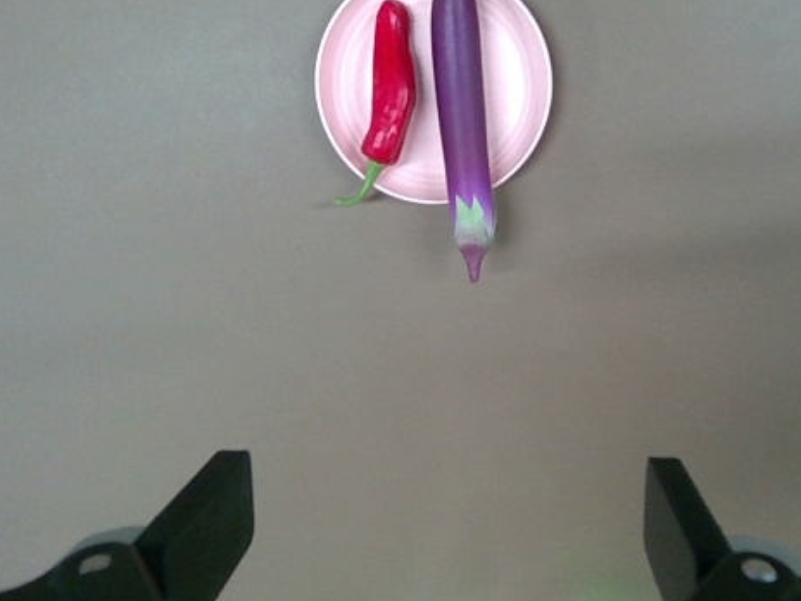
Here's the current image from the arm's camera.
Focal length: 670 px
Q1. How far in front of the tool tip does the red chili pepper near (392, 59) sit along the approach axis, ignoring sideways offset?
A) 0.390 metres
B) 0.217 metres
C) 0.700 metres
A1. A

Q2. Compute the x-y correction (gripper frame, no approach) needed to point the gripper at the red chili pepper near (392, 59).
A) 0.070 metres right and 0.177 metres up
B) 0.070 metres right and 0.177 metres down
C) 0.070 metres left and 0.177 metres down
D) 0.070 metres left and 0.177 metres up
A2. D

